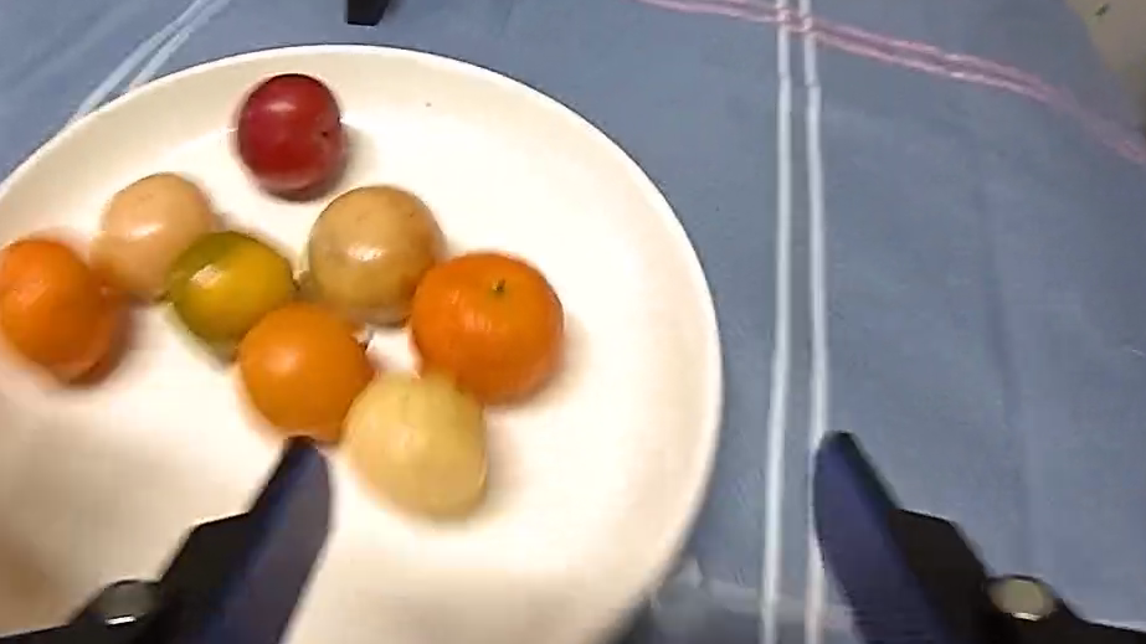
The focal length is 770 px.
Reading the image line by line, starting at the top like a page of text, which of the red fruit at x=286, y=128 or the pale round fruit at x=416, y=447 comes earlier?
the red fruit
If the red fruit at x=286, y=128 swapped spots with whatever lies at the centre of the frame, would the centre item head left or right?
left
Cutting the photo along a vertical line between the orange at x=486, y=324 and the red fruit at x=286, y=128, which half, right or left, would the red fruit at x=286, y=128 end up in?
left
If the photo is revealed on screen with an upward wipe, which of the orange at x=486, y=324 or the pale round fruit at x=416, y=447 shows up first?
the pale round fruit
